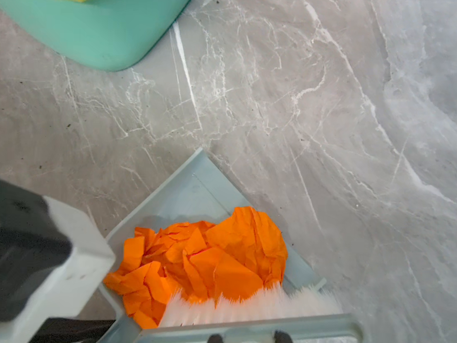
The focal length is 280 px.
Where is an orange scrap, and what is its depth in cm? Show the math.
Location: (207, 260)
Endpoints: (111, 288), (281, 234)
Apparent size = √((281 - 111)² + (288 - 234)²) = 178 px
True size ≈ 12.1 cm
Distance from the camera = focal length × true size / apparent size = 280 × 12.1 / 178 = 19.0 cm
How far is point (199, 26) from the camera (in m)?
0.276
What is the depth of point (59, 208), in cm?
10.5
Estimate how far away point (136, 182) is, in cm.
23.6
